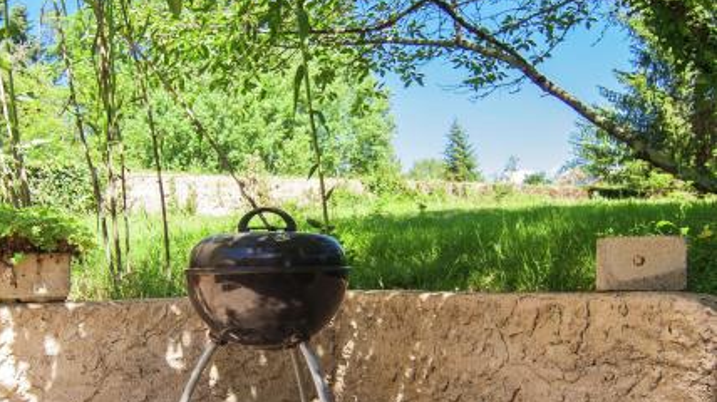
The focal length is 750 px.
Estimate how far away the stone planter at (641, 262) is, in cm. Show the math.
Edges: (595, 262), (687, 262)
Actual span ~ 27.1 cm
Span in pixels = 687 - 595 = 92 px
Distance = focal length * actual span / span in pixels = 750 * 27.1 / 92 = 220.9 cm
